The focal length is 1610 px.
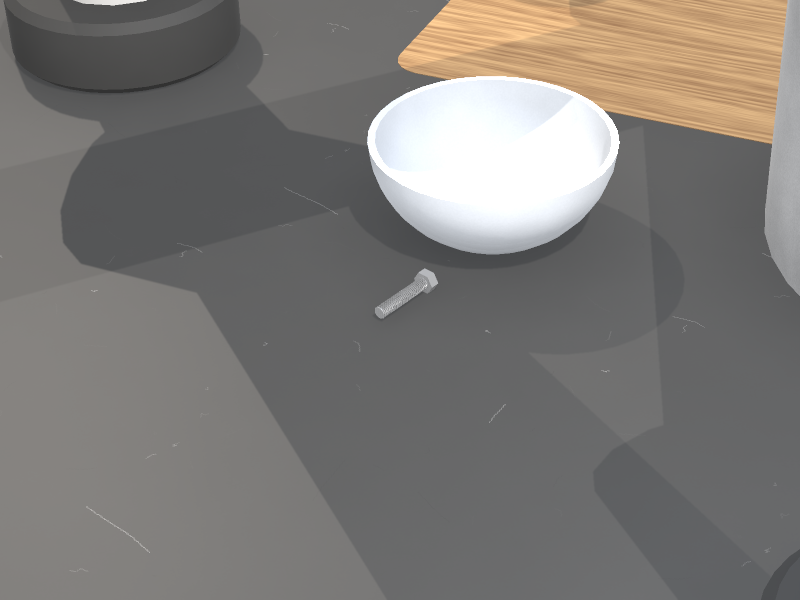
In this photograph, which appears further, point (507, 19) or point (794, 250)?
point (507, 19)

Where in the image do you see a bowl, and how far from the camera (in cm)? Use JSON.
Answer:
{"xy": [492, 161], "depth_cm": 66.8}

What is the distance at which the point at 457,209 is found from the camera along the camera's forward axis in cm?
58.9

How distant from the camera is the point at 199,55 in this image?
0.742m

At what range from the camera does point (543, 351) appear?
1.903ft

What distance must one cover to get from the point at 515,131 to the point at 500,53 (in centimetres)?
10.7

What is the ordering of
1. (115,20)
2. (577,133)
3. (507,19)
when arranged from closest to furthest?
(577,133)
(115,20)
(507,19)

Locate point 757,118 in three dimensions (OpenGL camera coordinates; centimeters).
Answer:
(15.8, 8.0, -70.9)

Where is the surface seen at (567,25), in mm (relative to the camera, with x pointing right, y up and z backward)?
(82, 134, -784)

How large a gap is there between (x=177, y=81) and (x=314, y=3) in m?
0.101

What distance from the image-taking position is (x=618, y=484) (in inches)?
20.60

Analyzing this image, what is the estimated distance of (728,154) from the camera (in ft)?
2.251

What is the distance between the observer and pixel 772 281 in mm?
612

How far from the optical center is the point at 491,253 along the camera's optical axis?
61.8 cm

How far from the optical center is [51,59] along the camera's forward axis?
0.732 meters

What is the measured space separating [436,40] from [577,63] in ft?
0.230

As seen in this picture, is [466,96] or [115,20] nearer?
[466,96]

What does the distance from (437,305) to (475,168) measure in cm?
8.7
